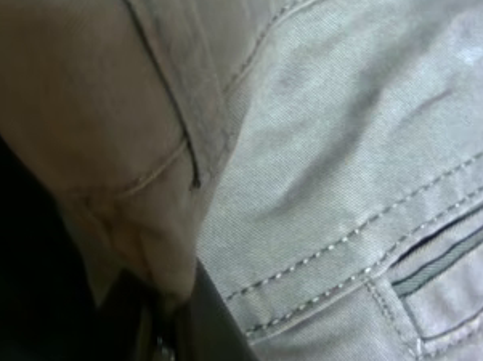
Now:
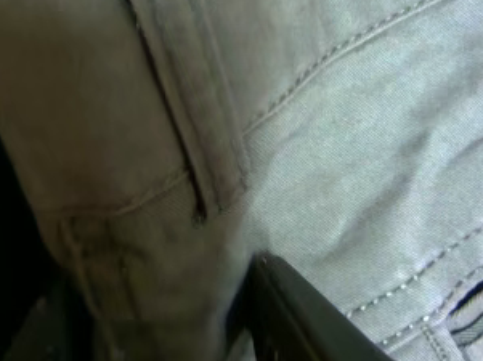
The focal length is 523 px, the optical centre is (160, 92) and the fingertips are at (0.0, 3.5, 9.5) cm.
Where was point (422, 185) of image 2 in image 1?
[373, 143]
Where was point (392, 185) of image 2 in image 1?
[341, 143]
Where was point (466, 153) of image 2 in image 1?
[418, 111]
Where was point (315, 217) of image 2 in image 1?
[263, 173]
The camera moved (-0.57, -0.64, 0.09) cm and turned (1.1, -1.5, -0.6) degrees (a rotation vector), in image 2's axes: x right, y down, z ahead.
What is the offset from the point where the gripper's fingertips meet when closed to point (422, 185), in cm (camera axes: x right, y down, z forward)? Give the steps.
In image 1: (373, 143)
Lens distortion: small
Without the rotation = (373, 143) rotated by (-1.1, 1.5, 0.6) degrees = (389, 156)
Shift in x = 389 − 422 = -33 px
Pixels from centre = 389 − 160 = 229 px
Depth = (focal length × move right − pixels from centre × move ahead) ÷ shift = (523 × (-0.57) − 229 × 0.09) ÷ (-33) = (-298.11 − 20.61) ÷ (-33) = -318.72 ÷ (-33) = 9.7 cm
Right of the camera = (x − centre x) × depth ÷ focal length = (422 − 160) × 9.7 ÷ 523 = 4.9 cm
Down from the camera = (y − centre y) × depth ÷ focal length = (185 − 92) × 9.7 ÷ 523 = 1.7 cm
From the fingertips = (right, down, depth) − fingertips = (4.9, 1.7, 9.7) − (0.0, 3.5, 9.5) = (4.9, -1.8, 0.2) cm
Is that point where the fingertips would close? maybe
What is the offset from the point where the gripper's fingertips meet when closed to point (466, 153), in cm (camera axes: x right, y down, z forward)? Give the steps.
In image 1: (418, 111)
Lens distortion: small
Without the rotation = (418, 111) rotated by (-1.1, 1.5, 0.6) degrees = (435, 124)
Shift in x = 435 − 466 = -31 px
Pixels from centre = 435 − 160 = 275 px
Depth = (focal length × move right − pixels from centre × move ahead) ÷ shift = (523 × (-0.57) − 275 × 0.09) ÷ (-31) = (-298.11 − 24.75) ÷ (-31) = -322.86 ÷ (-31) = 10.4 cm
Right of the camera = (x − centre x) × depth ÷ focal length = (466 − 160) × 10.4 ÷ 523 = 6.1 cm
Down from the camera = (y − centre y) × depth ÷ focal length = (153 − 92) × 10.4 ÷ 523 = 1.2 cm
From the fingertips = (right, down, depth) − fingertips = (6.1, 1.2, 10.4) − (0.0, 3.5, 9.5) = (6.1, -2.3, 0.9) cm
Is that point where the fingertips would close? no
